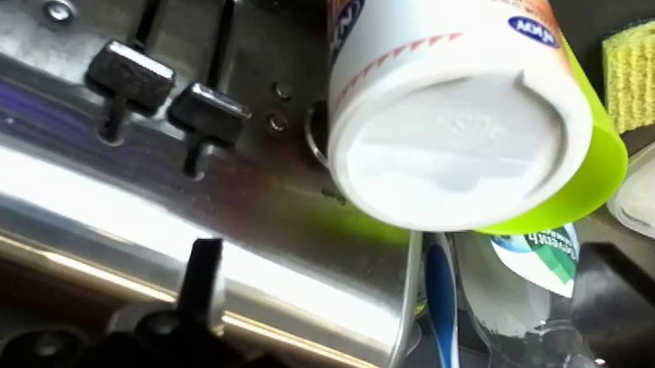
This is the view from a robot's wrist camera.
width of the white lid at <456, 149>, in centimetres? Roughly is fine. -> Around 8cm, I'd say.
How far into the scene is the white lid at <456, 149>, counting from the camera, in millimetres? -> The camera is 200mm from the white lid at <456, 149>.
